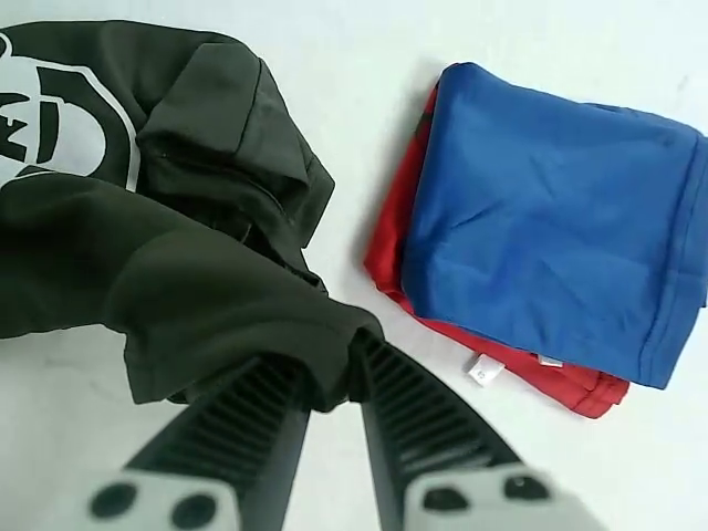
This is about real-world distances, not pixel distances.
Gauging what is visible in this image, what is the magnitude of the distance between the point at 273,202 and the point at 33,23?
0.15 m

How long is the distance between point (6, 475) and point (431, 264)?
235mm

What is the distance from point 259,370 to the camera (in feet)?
0.36

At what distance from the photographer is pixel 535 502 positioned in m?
0.07

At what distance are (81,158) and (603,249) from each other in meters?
0.26

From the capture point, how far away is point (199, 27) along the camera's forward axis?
281 millimetres

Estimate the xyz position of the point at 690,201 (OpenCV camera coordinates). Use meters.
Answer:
(0.172, -0.034, 0.265)

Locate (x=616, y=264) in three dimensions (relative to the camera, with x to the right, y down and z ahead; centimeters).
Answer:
(13.0, -0.1, 26.0)

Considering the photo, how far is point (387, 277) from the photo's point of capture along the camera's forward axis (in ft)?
0.83

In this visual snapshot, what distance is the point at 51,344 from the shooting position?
25.5 cm

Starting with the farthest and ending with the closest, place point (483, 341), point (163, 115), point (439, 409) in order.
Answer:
point (483, 341) → point (163, 115) → point (439, 409)

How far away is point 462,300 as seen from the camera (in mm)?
236

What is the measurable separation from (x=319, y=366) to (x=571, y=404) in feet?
0.69

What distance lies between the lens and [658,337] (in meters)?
0.26

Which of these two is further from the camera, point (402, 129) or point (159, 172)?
point (402, 129)

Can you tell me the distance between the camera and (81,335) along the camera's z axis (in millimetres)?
258

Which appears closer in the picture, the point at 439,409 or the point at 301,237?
the point at 439,409

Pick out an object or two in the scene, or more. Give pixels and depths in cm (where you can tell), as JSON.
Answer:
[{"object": "folded red shirt", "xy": [500, 355], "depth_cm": 27.4}, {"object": "folded blue shirt", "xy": [553, 220], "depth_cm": 25.6}, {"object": "black shirt", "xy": [189, 278]}]
